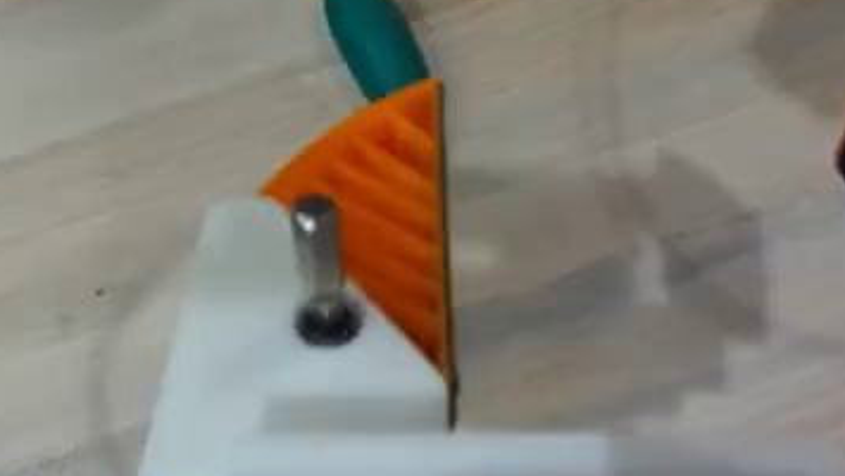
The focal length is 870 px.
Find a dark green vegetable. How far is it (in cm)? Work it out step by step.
Position in the image: (374, 29)
Edges: (333, 44), (402, 12)
Span in the image = √((402 - 333)² + (44 - 12)²) = 76 px
Real span ≈ 3.6 cm
Distance = focal length · real span / span in the image = 870 · 3.6 / 76 = 41.2 cm
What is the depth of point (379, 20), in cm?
40.2
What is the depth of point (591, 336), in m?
0.402
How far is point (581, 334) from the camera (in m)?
0.402
